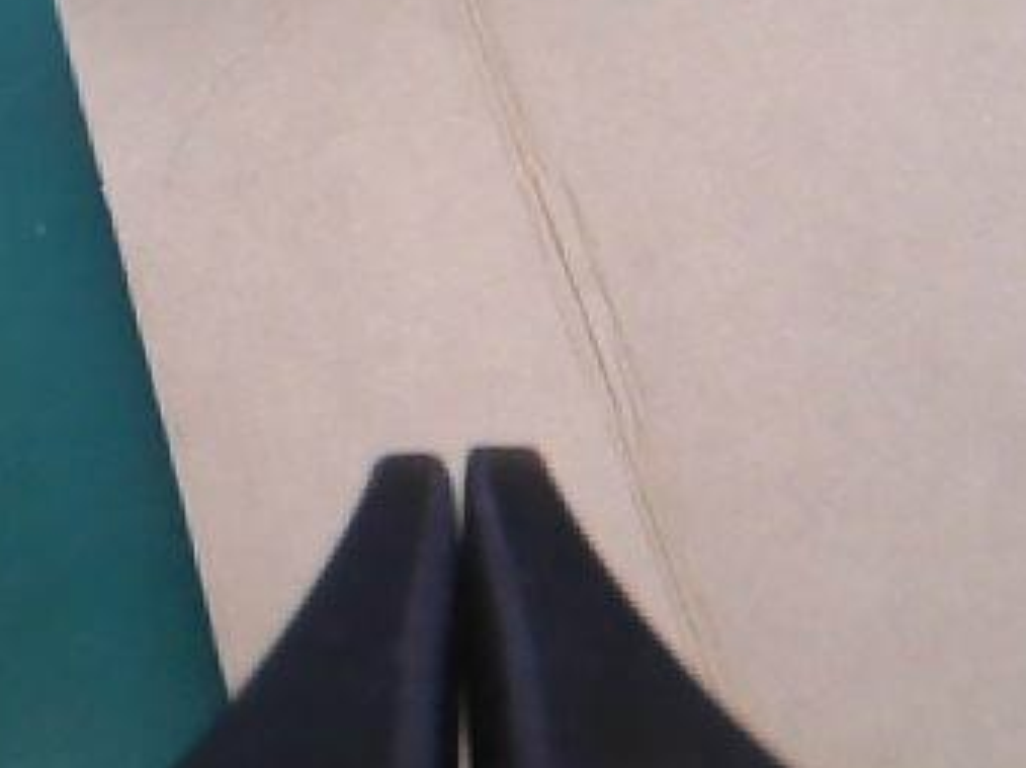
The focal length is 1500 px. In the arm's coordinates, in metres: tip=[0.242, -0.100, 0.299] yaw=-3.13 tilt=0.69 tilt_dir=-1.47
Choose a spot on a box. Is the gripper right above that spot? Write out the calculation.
Box: at (854, 214)
Going straight down, the gripper lands at: (538, 633)
Gap right in the image ≈ 0.078 m
Gap up in the image ≈ 0.091 m
Image right, in the arm's axes = (cos(yaw), sin(yaw)) = (cos(-3.13), sin(-3.13)) = (-1.000, -0.012)
Image up, in the arm's axes = (-sin(yaw), cos(yaw)) = (0.012, -1.000)
Move = gap right × image right + gap up × image up = 0.078 × (-1.000, -0.012) + 0.091 × (0.012, -1.000) = (-0.077, -0.092) m
Target = tip + move = (0.242, -0.100) + (-0.077, -0.092) = (0.165, -0.192) m
Distance to move = √((-0.077)² + (-0.092)²) = 0.120 m
Lined up (within 0.02 m)? 0.120 ≥ 0.02, so no
